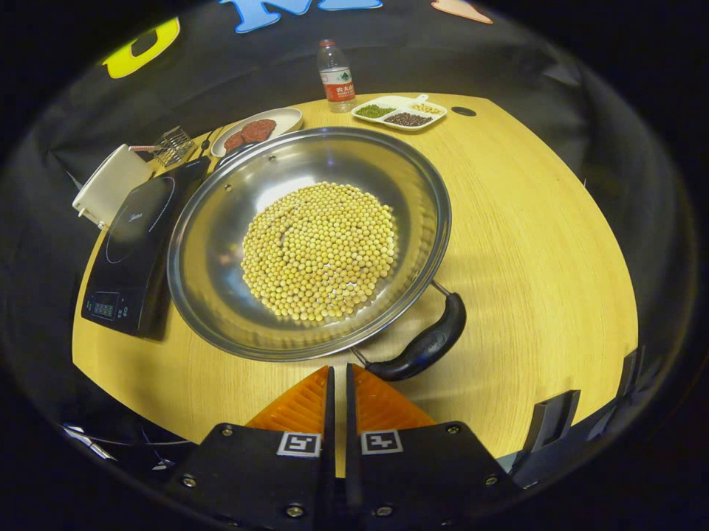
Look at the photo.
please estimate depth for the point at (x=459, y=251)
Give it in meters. 0.218 meters
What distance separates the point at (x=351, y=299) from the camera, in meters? 0.198 meters
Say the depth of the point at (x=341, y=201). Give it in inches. 9.8 inches
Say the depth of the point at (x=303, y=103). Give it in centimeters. 47.9 centimeters
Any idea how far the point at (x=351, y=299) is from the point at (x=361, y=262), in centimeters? 4.0 centimeters
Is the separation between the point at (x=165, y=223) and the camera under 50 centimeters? Yes
